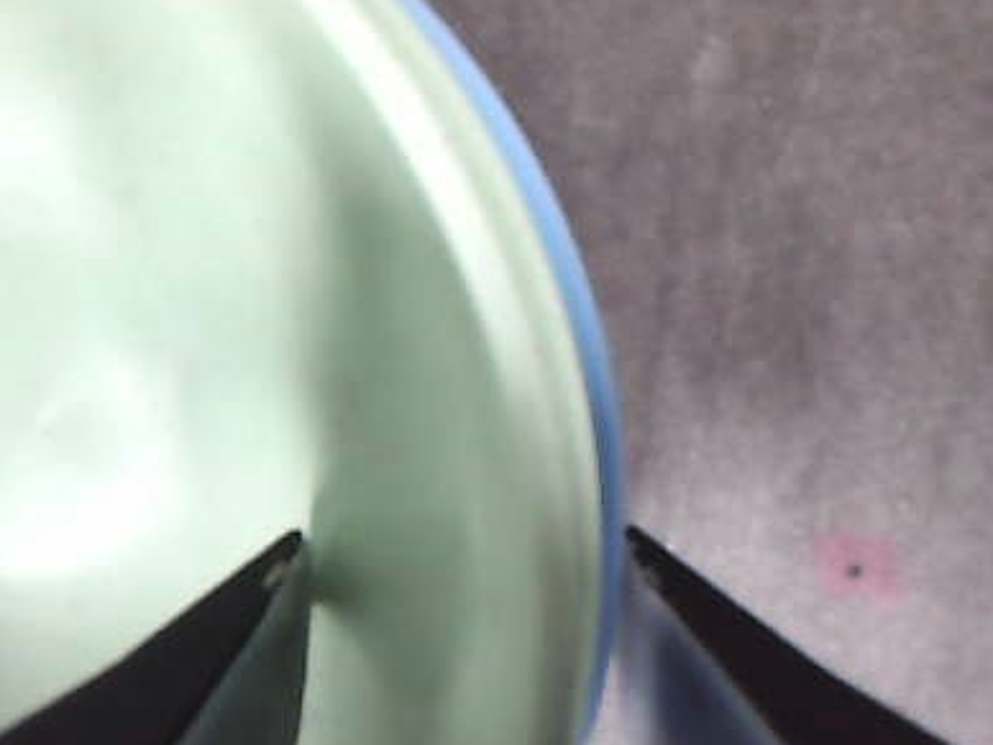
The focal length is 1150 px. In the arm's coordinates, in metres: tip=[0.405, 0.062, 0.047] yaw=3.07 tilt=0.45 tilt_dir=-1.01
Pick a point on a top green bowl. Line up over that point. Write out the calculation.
Top green bowl: at (14, 316)
Going straight down, the gripper lands at: (464, 559)
Offset right in the image ≈ -0.065 m
Offset up in the image ≈ 0.027 m
Image right, in the arm's axes = (cos(yaw), sin(yaw)) = (cos(3.07), sin(3.07)) = (-0.997, 0.072)
Image up, in the arm's axes = (-sin(yaw), cos(yaw)) = (-0.072, -0.997)
Move = offset right × image right + offset up × image up = -0.065 × (-0.997, 0.072) + 0.027 × (-0.072, -0.997) = (0.063, -0.032) m
Goal = tip + move = (0.405, 0.062) + (0.063, -0.032) = (0.468, 0.030) m
Length of the move = √(0.063² + (-0.032)²) = 0.071 m
Lined up already (within 0.02 m)? 0.071 ≥ 0.02, so no
